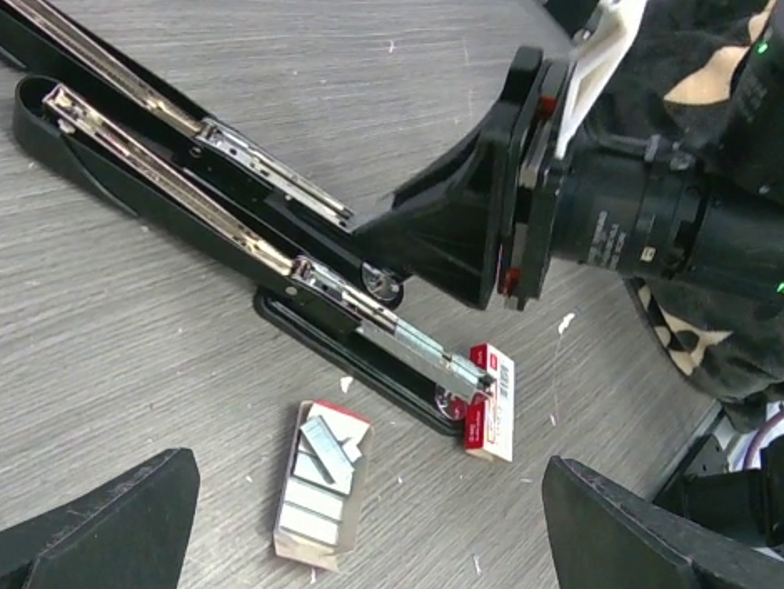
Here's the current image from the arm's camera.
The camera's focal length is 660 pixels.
Input: Left/right offset of the red-and-white box at [489, 416] with respect to the end effector?
Output: right 0.070m
Input: What is the projected distance from the fingertips to the red-and-white box at [489, 416] along the approach direction?
Output: 0.159m
